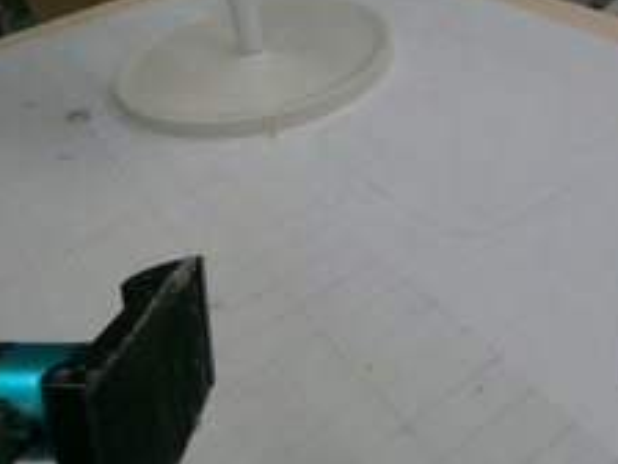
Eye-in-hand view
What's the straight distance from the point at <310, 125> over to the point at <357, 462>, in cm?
Approximately 23.7 centimeters.
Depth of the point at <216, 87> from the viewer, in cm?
Approximately 42.9 centimeters.
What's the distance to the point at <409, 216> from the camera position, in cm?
Approximately 30.8 centimeters.
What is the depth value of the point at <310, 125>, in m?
Approximately 0.393 meters.
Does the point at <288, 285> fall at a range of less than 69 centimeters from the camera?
Yes.
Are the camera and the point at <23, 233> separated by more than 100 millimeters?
Yes.
